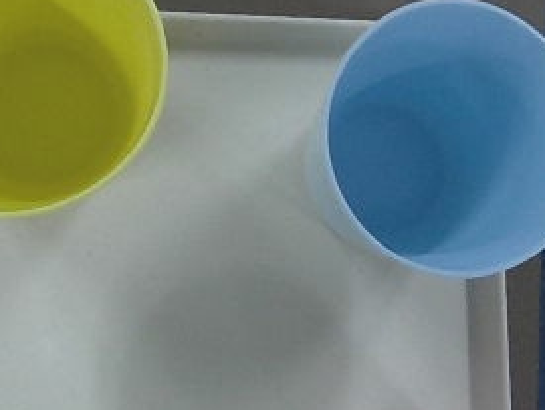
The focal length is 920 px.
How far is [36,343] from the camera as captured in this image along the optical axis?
308 mm

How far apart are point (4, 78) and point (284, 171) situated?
0.319ft

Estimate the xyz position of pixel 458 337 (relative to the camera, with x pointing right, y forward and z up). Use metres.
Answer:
(0.066, 0.327, -0.047)

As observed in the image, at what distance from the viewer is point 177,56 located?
1.051 ft

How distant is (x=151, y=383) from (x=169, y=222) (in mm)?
53

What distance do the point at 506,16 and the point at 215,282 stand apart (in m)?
0.133

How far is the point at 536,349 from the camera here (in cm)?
33.2

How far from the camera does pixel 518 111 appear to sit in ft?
0.901

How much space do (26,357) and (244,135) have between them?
101 millimetres

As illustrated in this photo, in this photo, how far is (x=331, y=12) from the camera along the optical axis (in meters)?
0.331

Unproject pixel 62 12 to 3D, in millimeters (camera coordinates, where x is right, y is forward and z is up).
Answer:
(-64, 286, 59)

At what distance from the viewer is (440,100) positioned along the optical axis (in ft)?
1.000

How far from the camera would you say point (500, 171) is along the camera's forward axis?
289mm

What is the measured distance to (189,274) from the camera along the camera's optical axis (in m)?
0.316

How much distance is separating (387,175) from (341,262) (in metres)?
0.034

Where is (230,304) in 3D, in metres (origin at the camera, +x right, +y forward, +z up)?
(-0.014, 0.317, -0.033)

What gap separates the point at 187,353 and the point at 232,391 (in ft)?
0.065

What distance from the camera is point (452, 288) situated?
0.328 meters
